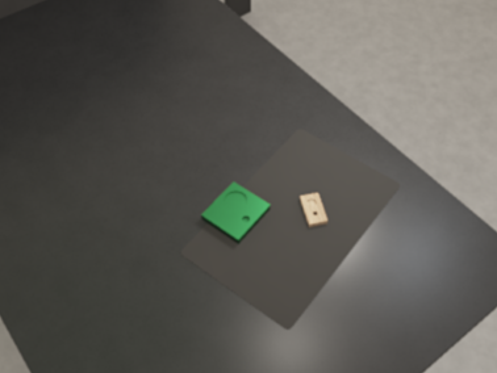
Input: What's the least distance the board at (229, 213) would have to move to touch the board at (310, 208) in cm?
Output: ~7.2 cm
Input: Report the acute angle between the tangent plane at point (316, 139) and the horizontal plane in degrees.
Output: ~2°
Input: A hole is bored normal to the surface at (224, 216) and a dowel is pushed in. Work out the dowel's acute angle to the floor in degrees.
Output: ~89°
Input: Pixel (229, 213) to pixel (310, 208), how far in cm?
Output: ~18.1 cm
